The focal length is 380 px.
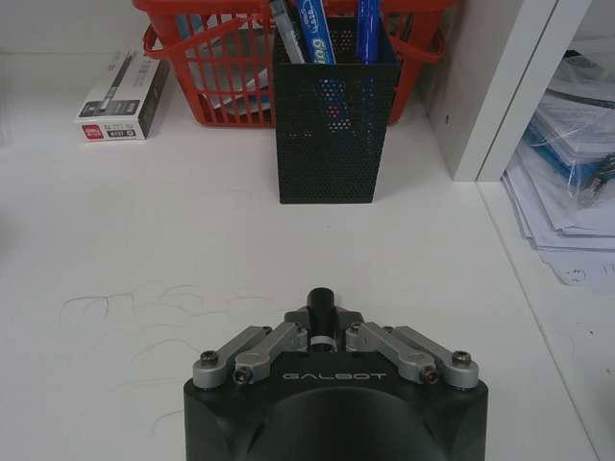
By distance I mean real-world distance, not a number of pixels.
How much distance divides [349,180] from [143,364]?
0.177m

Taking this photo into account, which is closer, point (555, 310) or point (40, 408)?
point (40, 408)

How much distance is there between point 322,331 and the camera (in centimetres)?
19.5

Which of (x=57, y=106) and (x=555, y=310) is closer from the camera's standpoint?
(x=555, y=310)

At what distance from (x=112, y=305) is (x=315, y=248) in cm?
13.5

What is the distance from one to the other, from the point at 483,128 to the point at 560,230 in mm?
89

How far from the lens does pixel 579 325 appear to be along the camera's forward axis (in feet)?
0.726

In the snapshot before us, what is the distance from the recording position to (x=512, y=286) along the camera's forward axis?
0.790ft

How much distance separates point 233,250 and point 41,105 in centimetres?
29.1

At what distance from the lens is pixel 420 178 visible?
1.013 ft

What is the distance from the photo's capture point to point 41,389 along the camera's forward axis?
0.200m

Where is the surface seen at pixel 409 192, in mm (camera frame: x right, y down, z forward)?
(84, -32, 298)

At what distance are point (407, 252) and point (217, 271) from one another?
130 millimetres

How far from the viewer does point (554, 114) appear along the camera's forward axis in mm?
292

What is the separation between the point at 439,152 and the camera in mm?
330

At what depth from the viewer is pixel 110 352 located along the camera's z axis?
0.699 ft

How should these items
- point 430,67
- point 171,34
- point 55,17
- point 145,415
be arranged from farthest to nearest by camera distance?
point 55,17
point 430,67
point 171,34
point 145,415

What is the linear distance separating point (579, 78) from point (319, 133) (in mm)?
278

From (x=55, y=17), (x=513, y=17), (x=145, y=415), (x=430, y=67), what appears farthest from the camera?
(x=55, y=17)

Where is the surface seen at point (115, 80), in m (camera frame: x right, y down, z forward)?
(-0.186, -0.152, 0.369)

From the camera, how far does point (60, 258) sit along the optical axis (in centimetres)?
25.6

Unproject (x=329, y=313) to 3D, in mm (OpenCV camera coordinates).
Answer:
(14, 44, 207)

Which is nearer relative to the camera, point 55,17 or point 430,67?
point 430,67
